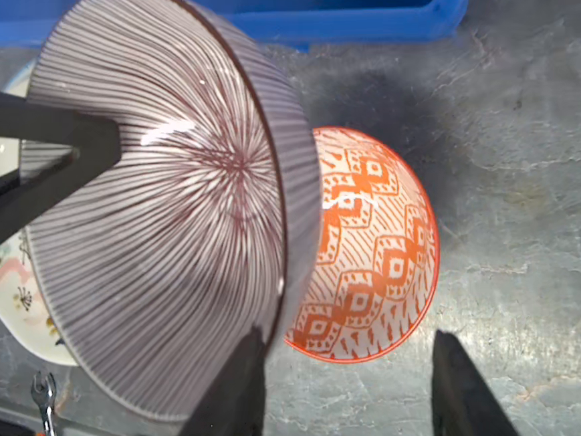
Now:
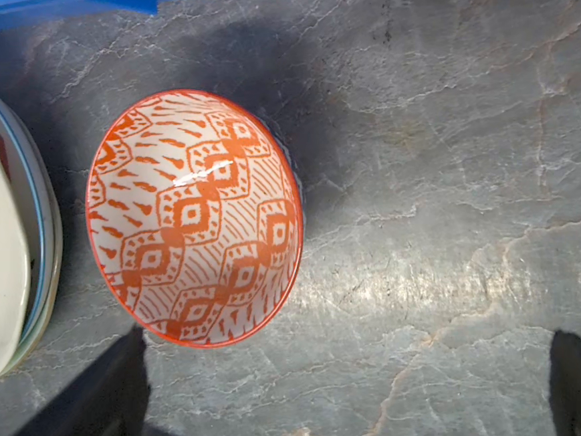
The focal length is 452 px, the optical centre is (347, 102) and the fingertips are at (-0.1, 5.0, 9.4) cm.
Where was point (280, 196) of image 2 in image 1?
[401, 234]
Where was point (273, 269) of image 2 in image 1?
[390, 300]
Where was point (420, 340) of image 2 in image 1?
[516, 393]
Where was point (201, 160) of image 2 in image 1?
[329, 188]
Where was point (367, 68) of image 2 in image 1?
[495, 130]
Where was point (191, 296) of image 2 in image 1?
[311, 311]
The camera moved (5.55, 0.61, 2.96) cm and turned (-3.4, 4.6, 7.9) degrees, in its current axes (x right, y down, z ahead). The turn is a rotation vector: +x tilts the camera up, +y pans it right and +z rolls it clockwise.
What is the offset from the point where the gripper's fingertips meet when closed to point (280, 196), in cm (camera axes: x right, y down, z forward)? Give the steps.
In image 1: (401, 234)
Lens distortion: small
Without the rotation = (401, 234) rotated by (3.4, -4.6, -7.9) degrees = (379, 199)
Shift in x = 379 − 280 = 99 px
Pixels from centre = 379 − 347 = 32 px
Depth = (focal length × move right − pixels from centre × move ahead) ÷ shift = (452 × 5.55 − 32 × 2.96) ÷ 99 = (2508.6 − 94.72) ÷ 99 = 2413.88 ÷ 99 = 24.4 cm
Right of the camera ≈ -3.6 cm
Down from the camera ≈ 4.8 cm
From the fingertips = (right, down, depth) − fingertips = (-3.6, 4.8, 24.4) − (-0.1, 5.0, 9.4) = (-3.5, -0.2, 15.0) cm
Between the fingers? no
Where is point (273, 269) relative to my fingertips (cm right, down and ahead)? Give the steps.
In image 1: (390, 300)
Lens distortion: small
Without the rotation = (390, 300) rotated by (3.4, -4.6, -7.9) degrees = (377, 263)
Shift in x = 377 − 273 = 104 px
Pixels from centre = 377 − 347 = 30 px
Depth = (focal length × move right − pixels from centre × move ahead) ÷ shift = (452 × 5.55 − 30 × 2.96) ÷ 104 = (2508.6 − 88.8) ÷ 104 = 2419.8 ÷ 104 = 23.3 cm
Right of the camera ≈ -3.8 cm
Down from the camera ≈ 8.1 cm
From the fingertips = (right, down, depth) − fingertips = (-3.8, 8.1, 23.3) − (-0.1, 5.0, 9.4) = (-3.7, 3.1, 13.9) cm
Between the fingers? no
